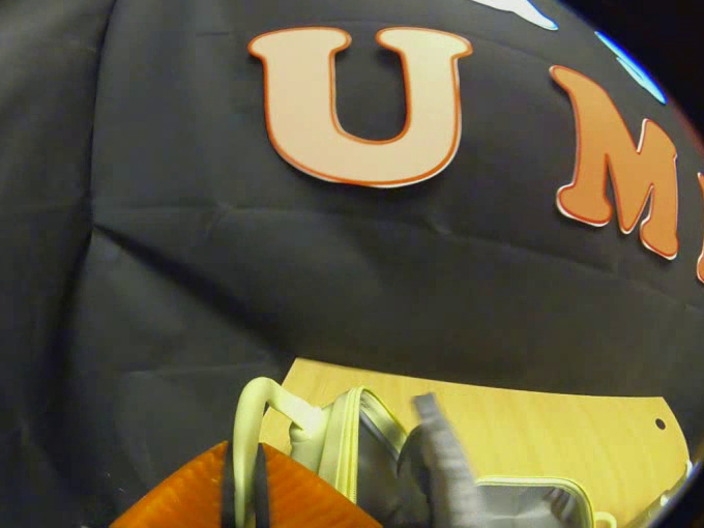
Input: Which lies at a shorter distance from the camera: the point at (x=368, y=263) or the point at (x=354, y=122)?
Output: the point at (x=354, y=122)
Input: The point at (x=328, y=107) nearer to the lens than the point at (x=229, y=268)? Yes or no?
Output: yes
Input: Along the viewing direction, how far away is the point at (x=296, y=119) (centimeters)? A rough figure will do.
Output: about 49 centimetres
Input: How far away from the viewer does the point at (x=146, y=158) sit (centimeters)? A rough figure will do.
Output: about 50 centimetres
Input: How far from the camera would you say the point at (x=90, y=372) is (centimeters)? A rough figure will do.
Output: about 46 centimetres
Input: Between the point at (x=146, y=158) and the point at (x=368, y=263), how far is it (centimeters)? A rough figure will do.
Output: about 46 centimetres
